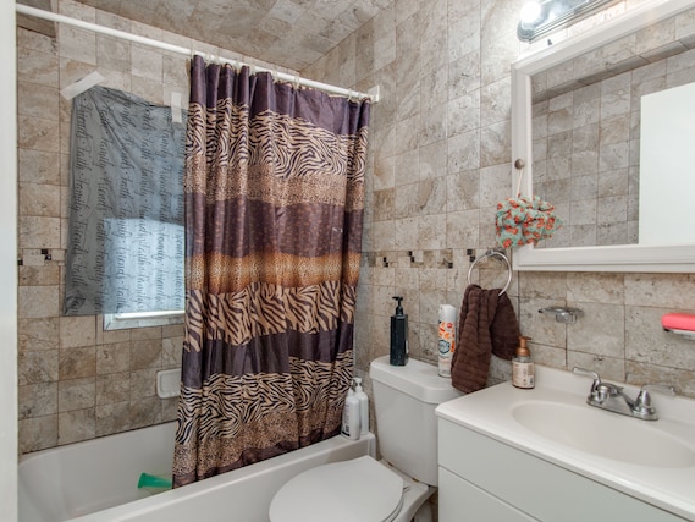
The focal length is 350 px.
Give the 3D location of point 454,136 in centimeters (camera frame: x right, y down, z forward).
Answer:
(44, -51, 144)

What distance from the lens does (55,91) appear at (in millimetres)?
1632

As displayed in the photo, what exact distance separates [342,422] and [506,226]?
1.20 m

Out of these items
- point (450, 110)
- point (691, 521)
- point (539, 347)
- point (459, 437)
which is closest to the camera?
point (691, 521)

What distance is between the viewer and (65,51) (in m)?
1.66

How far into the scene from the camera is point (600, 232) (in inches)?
40.5

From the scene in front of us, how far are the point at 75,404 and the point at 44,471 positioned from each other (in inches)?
11.2

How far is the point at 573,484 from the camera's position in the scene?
0.74 meters

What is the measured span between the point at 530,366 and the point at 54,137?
2235mm

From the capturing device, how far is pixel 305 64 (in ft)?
7.52

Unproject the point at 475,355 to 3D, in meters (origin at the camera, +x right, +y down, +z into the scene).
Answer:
(0.43, 0.32, 1.20)

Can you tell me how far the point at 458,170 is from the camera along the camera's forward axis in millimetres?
1424

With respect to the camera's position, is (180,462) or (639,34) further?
(180,462)

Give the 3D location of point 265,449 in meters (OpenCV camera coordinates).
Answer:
(-0.36, 0.82, 1.52)

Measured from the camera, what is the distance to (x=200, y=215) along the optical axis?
1346mm

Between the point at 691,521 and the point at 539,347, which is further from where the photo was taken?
the point at 539,347

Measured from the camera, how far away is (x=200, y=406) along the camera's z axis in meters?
1.36

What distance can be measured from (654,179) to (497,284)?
1.72ft

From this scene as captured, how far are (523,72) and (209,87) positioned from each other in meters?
1.17

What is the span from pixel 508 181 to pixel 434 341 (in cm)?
71

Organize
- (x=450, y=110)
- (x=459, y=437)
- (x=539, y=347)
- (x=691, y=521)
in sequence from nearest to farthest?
(x=691, y=521) → (x=459, y=437) → (x=539, y=347) → (x=450, y=110)

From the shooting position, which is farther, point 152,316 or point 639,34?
point 152,316

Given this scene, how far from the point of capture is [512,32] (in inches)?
49.0
